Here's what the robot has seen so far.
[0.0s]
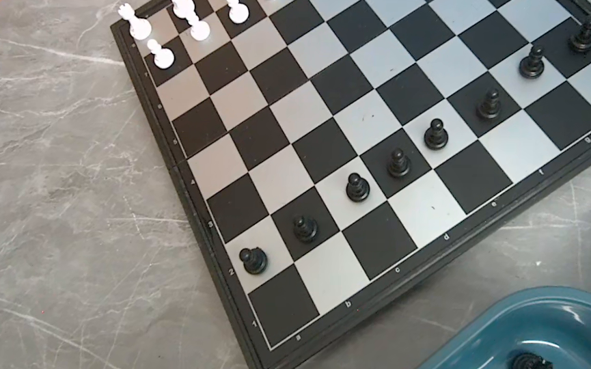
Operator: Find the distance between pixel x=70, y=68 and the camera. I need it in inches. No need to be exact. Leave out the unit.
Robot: 17
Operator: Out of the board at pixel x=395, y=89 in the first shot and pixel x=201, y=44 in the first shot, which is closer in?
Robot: board at pixel x=395, y=89 in the first shot
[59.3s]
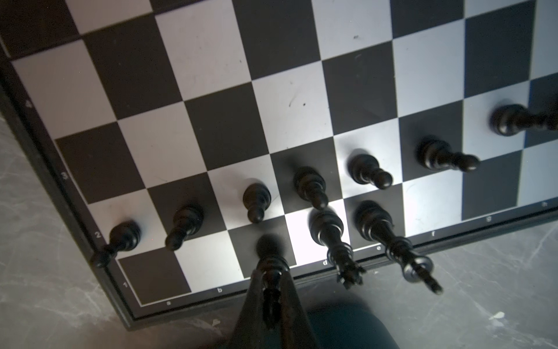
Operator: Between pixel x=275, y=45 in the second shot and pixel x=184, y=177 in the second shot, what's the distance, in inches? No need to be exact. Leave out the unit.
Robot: 3
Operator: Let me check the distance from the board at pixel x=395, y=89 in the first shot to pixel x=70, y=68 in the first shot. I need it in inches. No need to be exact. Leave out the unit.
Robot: 12
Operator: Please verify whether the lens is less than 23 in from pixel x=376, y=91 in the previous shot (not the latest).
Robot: yes
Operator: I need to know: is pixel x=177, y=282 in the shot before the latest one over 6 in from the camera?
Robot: yes
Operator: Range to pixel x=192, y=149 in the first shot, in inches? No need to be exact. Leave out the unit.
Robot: 14
